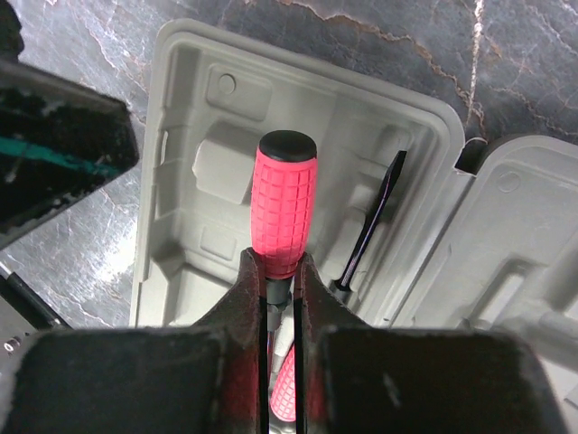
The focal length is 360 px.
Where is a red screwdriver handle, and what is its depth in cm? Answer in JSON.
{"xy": [285, 163], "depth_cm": 10.8}
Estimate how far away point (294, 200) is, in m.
0.115
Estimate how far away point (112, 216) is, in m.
0.212
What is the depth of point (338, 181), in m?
0.158
